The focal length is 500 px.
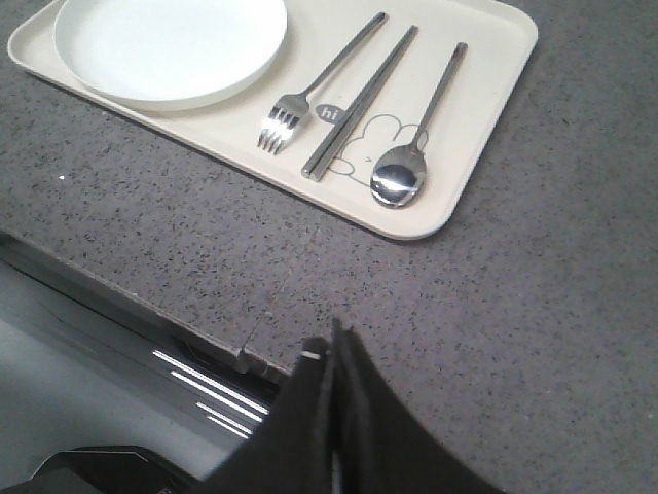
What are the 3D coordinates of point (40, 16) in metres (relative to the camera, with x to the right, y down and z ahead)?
(-0.238, -0.182, 0.426)

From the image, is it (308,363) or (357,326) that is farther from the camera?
(357,326)

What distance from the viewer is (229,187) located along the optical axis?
35.5 cm

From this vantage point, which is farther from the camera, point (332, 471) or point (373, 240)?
point (373, 240)

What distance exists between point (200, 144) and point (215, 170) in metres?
0.021

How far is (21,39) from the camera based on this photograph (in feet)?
1.361

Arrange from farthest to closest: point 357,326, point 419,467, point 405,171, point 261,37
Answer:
1. point 261,37
2. point 405,171
3. point 357,326
4. point 419,467

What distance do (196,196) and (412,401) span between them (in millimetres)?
194

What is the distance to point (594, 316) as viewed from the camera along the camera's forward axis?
31.2 centimetres

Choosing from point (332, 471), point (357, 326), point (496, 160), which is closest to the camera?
point (332, 471)

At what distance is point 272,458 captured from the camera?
0.069 metres

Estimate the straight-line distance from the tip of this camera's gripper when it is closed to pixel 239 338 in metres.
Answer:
0.192

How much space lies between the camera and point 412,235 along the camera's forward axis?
0.324 meters

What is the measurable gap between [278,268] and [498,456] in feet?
0.537

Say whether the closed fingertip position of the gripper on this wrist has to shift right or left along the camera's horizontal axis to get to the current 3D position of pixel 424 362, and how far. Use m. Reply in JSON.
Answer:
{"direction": "right", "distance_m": 0.054}

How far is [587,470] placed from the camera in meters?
0.267

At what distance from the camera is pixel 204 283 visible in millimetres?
316

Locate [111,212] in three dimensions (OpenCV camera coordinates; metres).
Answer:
(-0.143, -0.015, 0.341)

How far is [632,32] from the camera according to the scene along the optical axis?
0.457 m

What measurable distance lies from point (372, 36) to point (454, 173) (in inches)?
6.16

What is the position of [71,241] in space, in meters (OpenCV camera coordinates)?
(-0.164, 0.004, 0.328)

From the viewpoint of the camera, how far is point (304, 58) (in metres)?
0.422

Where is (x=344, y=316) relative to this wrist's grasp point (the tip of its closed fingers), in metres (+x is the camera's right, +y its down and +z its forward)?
(0.009, 0.018, 0.191)

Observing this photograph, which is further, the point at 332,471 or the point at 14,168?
the point at 14,168

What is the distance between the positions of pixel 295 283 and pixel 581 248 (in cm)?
19.0

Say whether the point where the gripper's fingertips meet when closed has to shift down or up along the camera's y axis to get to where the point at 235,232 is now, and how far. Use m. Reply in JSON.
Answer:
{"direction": "up", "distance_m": 0.034}

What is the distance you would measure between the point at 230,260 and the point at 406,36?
10.01 inches
